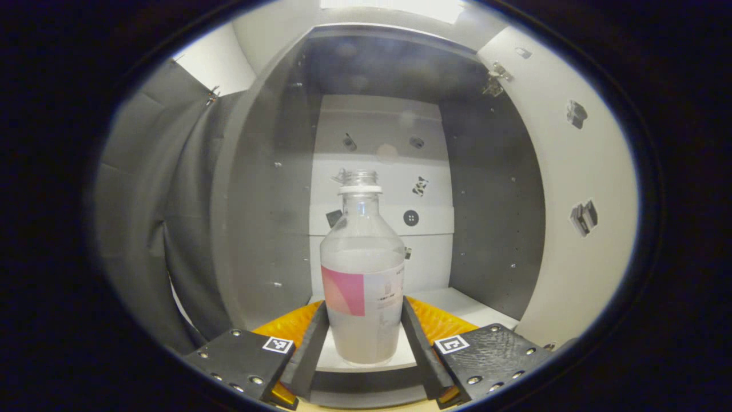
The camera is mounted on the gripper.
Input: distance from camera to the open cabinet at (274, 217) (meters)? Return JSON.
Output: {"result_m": 0.22}
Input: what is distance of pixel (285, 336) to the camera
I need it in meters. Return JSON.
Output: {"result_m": 0.07}
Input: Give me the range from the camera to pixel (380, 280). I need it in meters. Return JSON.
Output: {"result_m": 0.10}
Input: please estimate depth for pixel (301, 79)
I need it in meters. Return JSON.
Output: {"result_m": 0.24}
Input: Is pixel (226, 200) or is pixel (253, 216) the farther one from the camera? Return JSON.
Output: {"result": "pixel (253, 216)"}
